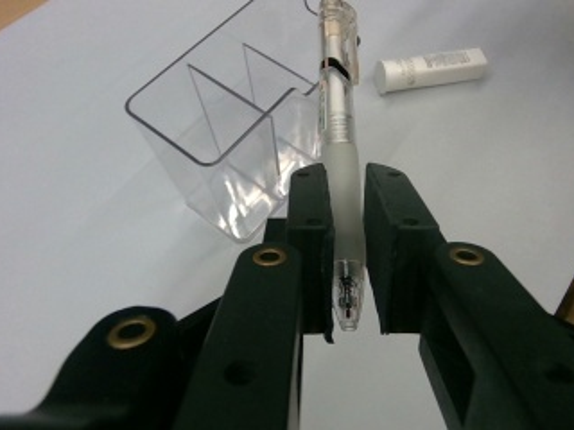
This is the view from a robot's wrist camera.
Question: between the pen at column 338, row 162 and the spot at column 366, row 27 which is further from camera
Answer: spot at column 366, row 27

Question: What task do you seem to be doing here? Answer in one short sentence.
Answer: I seem to be putting a pen into a clear holder, or taking it out.

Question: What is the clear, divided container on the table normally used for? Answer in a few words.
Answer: Holding and sorting small items

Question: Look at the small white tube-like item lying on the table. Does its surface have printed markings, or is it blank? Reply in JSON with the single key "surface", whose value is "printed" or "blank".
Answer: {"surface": "printed"}

